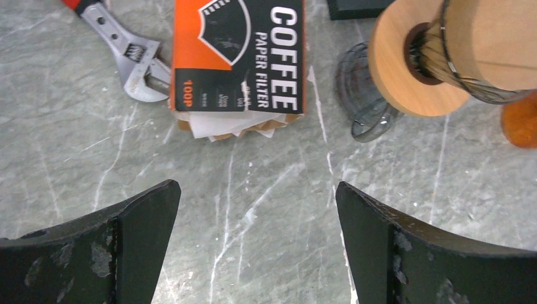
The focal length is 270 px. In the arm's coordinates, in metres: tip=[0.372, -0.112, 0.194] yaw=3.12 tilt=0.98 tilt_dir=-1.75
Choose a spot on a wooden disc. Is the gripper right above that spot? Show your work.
Wooden disc: pixel (423, 101)
Spot straight below the gripper: (228, 179)
Offset right in the image ~ 0.173 m
Offset up in the image ~ 0.077 m
Image right, in the arm's axes = (cos(yaw), sin(yaw)) = (cos(3.12), sin(3.12)) = (-1.000, 0.022)
Image up, in the arm's axes = (-sin(yaw), cos(yaw)) = (-0.022, -1.000)
Move = offset right * image right + offset up * image up = 0.173 * (-1.000, 0.022) + 0.077 * (-0.022, -1.000) = (-0.175, -0.073) m
Target = tip + move = (0.372, -0.112) + (-0.175, -0.073) = (0.197, -0.185) m
Length of the move = sqrt((-0.175)**2 + (-0.073)**2) = 0.190 m
Lined up (within 0.02 m)? 0.190 >= 0.02, so no
